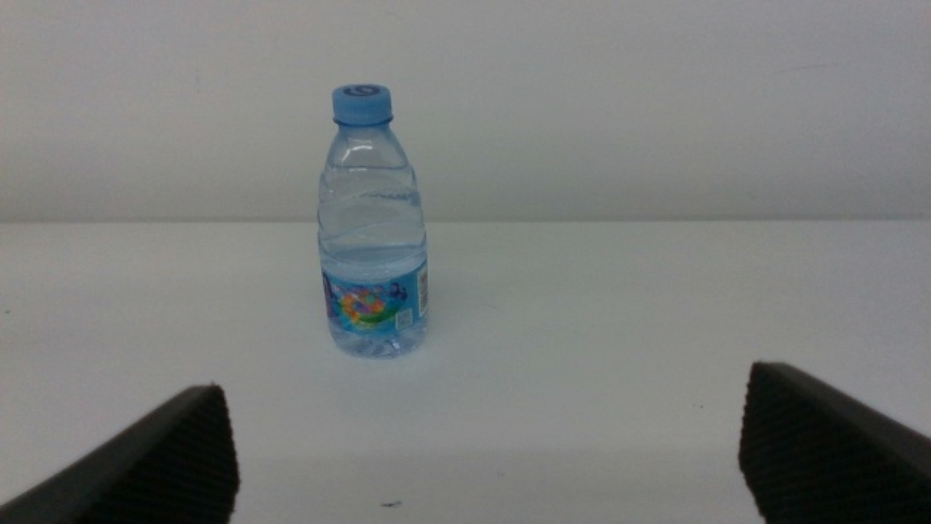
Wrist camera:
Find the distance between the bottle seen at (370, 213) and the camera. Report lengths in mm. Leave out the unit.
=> 362
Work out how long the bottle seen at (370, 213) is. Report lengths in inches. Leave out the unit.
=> 6.3
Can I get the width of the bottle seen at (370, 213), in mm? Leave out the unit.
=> 59
